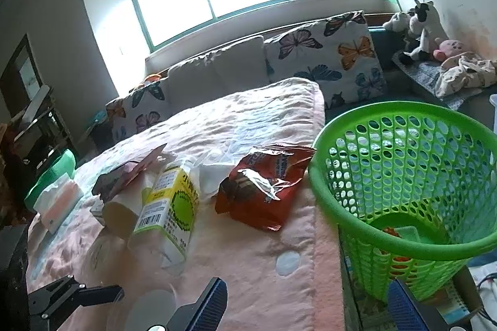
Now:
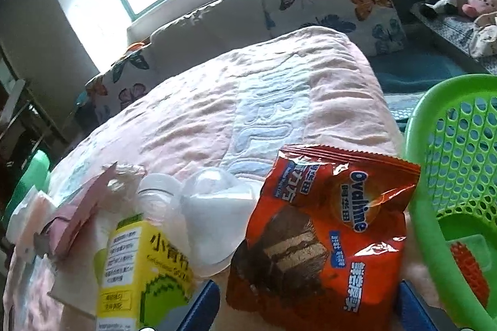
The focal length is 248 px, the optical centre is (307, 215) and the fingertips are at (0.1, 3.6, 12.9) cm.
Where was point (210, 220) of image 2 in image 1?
[212, 173]
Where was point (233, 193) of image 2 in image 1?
[226, 161]
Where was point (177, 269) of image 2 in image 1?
[191, 195]
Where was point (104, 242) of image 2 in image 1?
[150, 183]
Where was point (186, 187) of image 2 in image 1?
[201, 160]
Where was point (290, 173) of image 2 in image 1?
[254, 154]
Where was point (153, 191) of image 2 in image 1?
[184, 160]
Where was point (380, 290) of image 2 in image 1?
[282, 195]
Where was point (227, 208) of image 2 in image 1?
[221, 168]
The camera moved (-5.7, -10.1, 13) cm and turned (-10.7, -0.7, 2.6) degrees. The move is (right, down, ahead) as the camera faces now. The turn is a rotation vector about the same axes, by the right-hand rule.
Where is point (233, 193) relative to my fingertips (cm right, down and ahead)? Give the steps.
In image 1: (226, 161)
Lens distortion: too large to triangulate
Depth ≈ 14.0 cm
Right of the camera = (x - centre x) · depth / focal length = (233 - 307) · 14.0 / 248 = -4.2 cm
Down from the camera = (y - centre y) · depth / focal length = (193 - 215) · 14.0 / 248 = -1.2 cm
From the fingertips = (right, down, depth) - fingertips = (-4.2, -1.2, 14.0) - (0.1, 3.6, 12.9) = (-4.3, -4.8, 1.1) cm
Would closing now pinch that exact spot? no
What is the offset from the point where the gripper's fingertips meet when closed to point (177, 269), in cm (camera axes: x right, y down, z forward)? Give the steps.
In image 1: (191, 195)
Lens distortion: too large to triangulate
Depth ≈ 13.5 cm
Right of the camera ≈ -8.0 cm
Down from the camera ≈ 3.3 cm
From the fingertips = (right, down, depth) - fingertips = (-8.0, 3.3, 13.5) - (0.1, 3.6, 12.9) = (-8.1, -0.3, 0.6) cm
Would closing now pinch that exact spot? no
